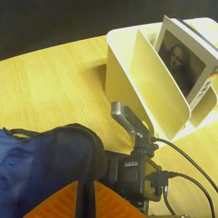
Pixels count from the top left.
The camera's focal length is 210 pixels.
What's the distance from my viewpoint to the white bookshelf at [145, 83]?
roughly 514 millimeters

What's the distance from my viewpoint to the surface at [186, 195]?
roughly 412 millimeters

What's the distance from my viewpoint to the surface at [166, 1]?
roughly 625 millimeters

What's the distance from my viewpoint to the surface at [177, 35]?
roughly 392 millimeters

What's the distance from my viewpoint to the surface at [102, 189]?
roughly 131 millimeters

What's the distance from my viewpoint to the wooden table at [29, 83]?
roughly 569 millimeters

